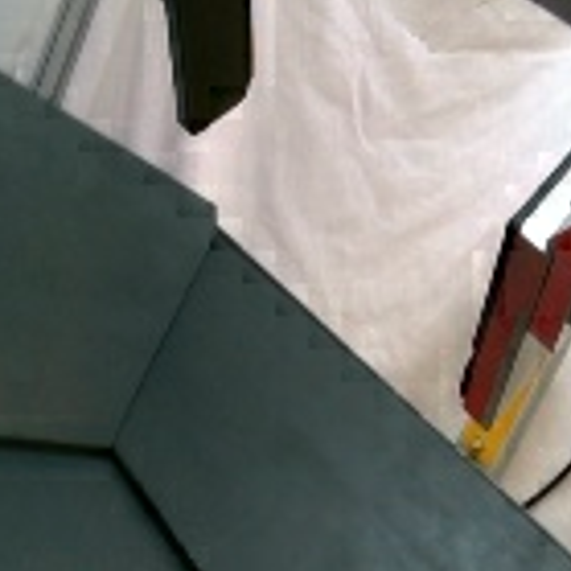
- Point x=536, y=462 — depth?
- 56.6 cm.
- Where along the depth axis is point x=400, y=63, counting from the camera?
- 74.2 cm.
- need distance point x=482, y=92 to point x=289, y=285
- 25.7 cm.
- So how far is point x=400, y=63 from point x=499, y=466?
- 36.4 cm.
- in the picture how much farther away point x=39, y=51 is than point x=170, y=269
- 41.5 cm.
